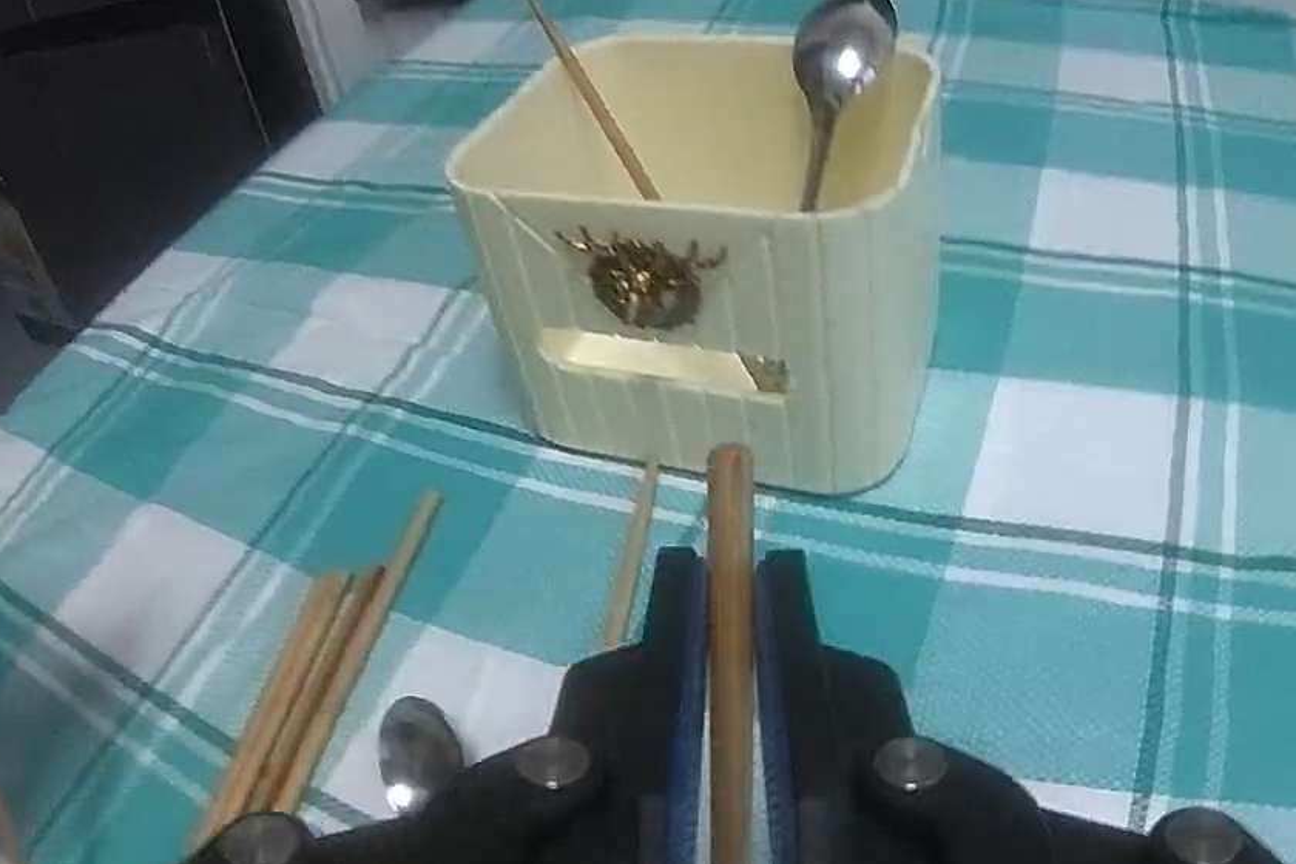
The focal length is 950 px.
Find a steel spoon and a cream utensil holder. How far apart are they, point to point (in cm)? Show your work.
Steel spoon: at (847, 39), depth ≈ 35.5 cm
Cream utensil holder: at (702, 318), depth ≈ 30.3 cm
Gap across the image ≈ 12.2 cm
Depth gap = 35.5 - 30.3 = 5.2 cm
Total distance = √(gap across the image² + depth gap²) = √(12.2² + 5.2²) = 13.3 cm
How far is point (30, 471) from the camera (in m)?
0.400
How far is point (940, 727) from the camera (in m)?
0.266
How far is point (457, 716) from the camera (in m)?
0.286
